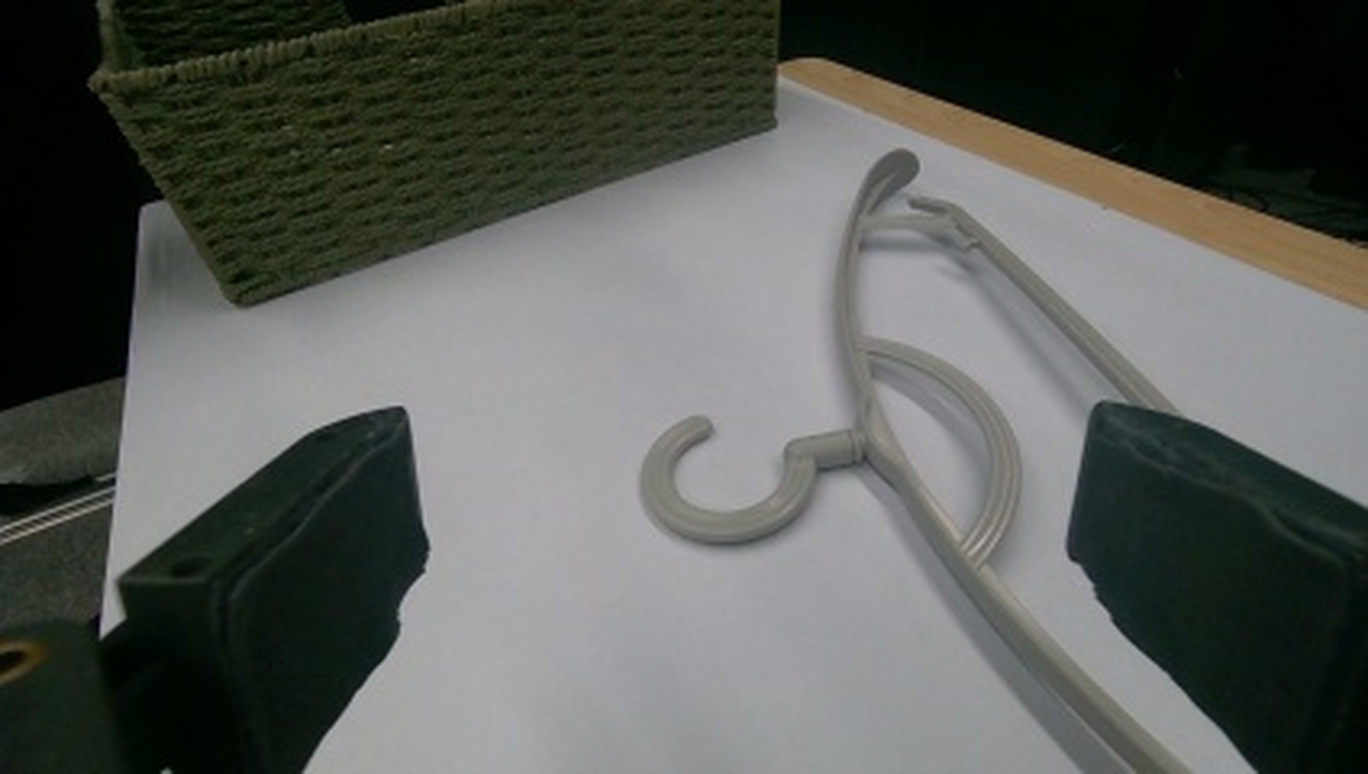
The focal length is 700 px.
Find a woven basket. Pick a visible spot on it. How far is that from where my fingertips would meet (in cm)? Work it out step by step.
Where the fingertips would meet: pixel (738, 428), depth ~ 11.2 cm
Woven basket: pixel (343, 137), depth ~ 36.5 cm
Ahead = object depth - fingertip depth = 36.5 - 11.2 = 25.3 cm
Right of the fingertips ~ -18.6 cm
Down from the fingertips ~ -13.7 cm
Straight-line distance = sqrt(ahead**2 + right**2 + down**2) = sqrt(25.3**2 + (-18.6)**2 + (-13.7)**2) = 34.3 cm
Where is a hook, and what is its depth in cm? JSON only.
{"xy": [827, 449], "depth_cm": 25.9}
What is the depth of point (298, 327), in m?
0.365
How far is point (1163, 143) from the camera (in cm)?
142.3
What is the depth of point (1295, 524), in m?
0.062
